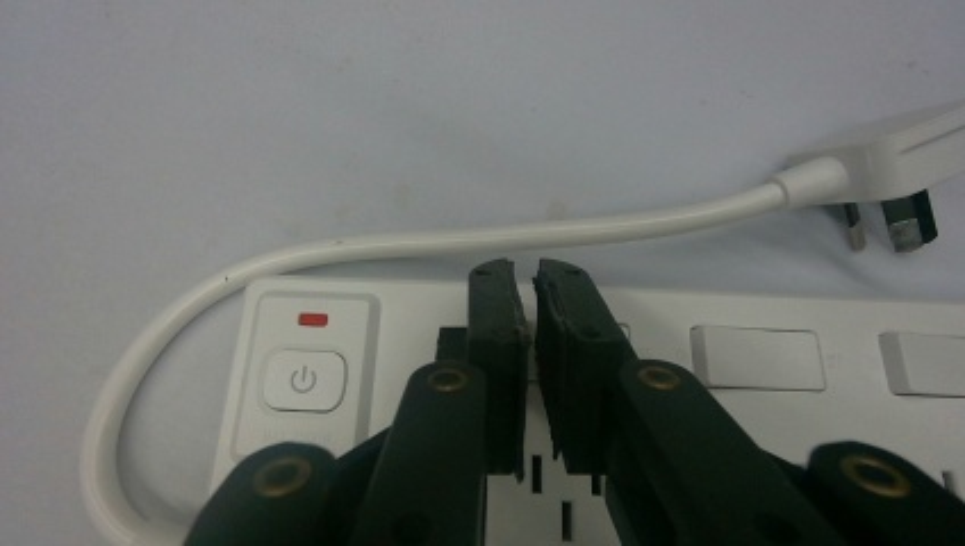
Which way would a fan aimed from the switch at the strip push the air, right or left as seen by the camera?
right

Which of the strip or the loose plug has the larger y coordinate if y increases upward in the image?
the loose plug

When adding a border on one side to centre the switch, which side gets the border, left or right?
left

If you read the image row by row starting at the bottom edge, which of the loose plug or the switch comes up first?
the switch

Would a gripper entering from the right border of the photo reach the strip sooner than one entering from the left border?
yes

